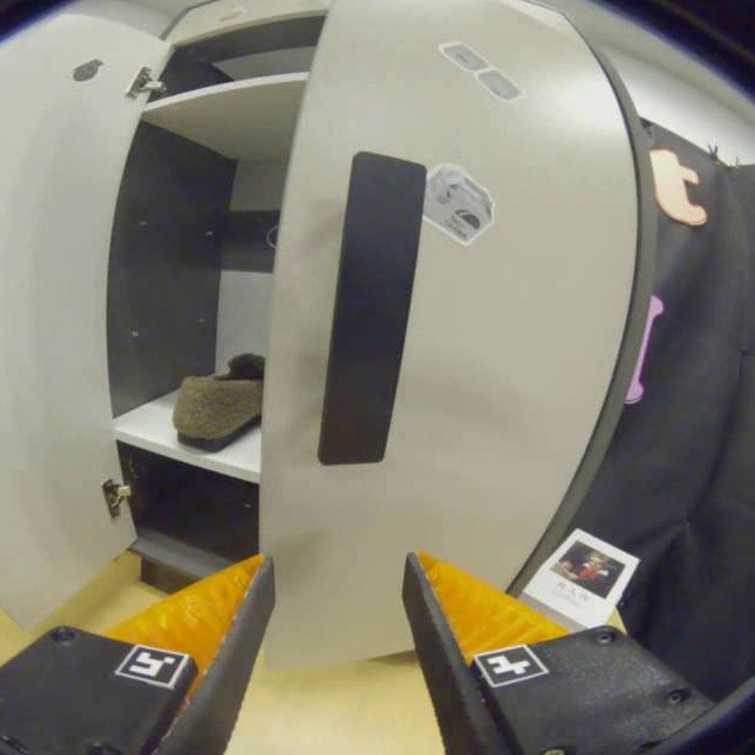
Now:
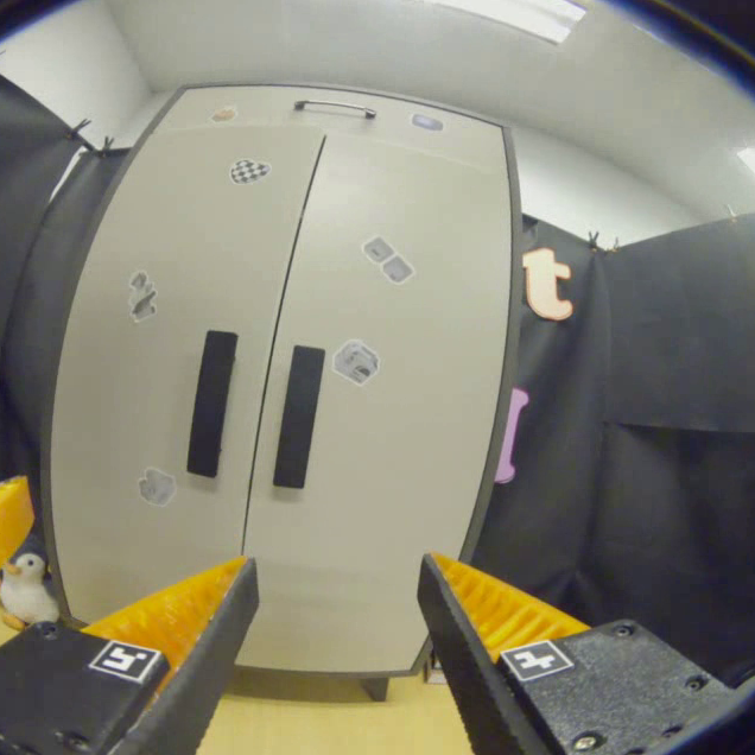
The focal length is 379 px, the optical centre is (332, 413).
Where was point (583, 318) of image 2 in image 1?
[718, 225]
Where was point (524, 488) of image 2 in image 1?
[651, 413]
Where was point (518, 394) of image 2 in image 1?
[653, 301]
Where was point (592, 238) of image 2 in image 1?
[713, 150]
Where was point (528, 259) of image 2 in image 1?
[651, 156]
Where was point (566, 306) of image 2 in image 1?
[699, 212]
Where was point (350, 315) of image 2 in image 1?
[438, 132]
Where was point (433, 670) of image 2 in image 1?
hidden
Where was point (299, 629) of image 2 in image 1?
[360, 602]
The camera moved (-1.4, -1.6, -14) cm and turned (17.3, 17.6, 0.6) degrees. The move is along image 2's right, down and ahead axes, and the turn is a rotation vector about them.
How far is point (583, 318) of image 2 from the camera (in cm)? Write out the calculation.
Match in image 1: (718, 225)
Lens distortion: too large to triangulate
Depth by eye ≈ 95.9 cm
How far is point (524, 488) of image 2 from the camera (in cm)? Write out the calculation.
Match in image 1: (651, 413)
Lens distortion: too large to triangulate
Depth by eye ≈ 98.3 cm
